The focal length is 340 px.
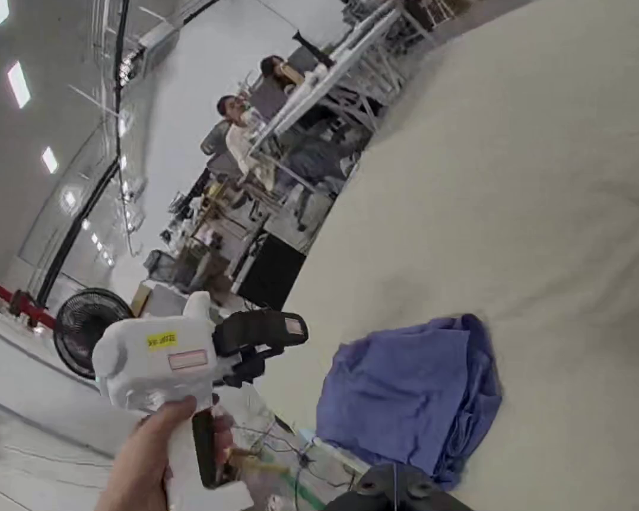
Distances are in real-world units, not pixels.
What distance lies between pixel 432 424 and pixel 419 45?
16.193 feet

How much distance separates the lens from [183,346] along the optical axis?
0.975 feet

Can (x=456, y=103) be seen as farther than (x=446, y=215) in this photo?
Yes

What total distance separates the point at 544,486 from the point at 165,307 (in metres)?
4.406

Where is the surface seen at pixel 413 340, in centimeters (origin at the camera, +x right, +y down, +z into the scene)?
(11.9, 10.8, 40.9)

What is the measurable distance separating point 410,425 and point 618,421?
0.747 ft

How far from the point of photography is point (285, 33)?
7.720 metres

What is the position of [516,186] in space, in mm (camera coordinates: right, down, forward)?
(289, -116, 448)

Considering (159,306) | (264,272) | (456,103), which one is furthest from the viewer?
(159,306)

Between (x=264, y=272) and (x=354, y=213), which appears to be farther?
(x=264, y=272)

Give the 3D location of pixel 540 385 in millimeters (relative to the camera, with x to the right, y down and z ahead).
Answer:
(216, 124, 264)

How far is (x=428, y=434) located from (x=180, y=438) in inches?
10.02

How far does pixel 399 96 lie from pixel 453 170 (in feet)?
2.413

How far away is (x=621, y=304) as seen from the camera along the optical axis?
23.3 cm

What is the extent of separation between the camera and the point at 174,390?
0.284 meters

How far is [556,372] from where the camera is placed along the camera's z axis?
25.7cm

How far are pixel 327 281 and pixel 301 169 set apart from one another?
1.755 meters

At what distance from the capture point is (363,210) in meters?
0.841

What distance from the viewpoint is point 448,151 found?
673 millimetres

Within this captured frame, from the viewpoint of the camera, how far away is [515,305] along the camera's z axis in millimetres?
342

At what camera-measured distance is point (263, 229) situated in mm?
2056

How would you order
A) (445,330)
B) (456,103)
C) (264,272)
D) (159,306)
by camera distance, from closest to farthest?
1. (445,330)
2. (456,103)
3. (264,272)
4. (159,306)

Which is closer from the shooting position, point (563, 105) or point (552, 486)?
point (552, 486)
